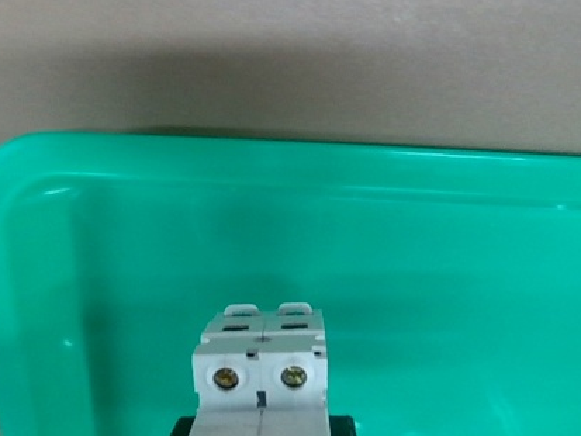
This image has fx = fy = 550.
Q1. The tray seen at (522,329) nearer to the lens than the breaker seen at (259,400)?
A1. No

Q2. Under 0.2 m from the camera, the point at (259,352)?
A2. Yes

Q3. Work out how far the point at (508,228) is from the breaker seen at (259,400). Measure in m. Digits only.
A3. 0.11

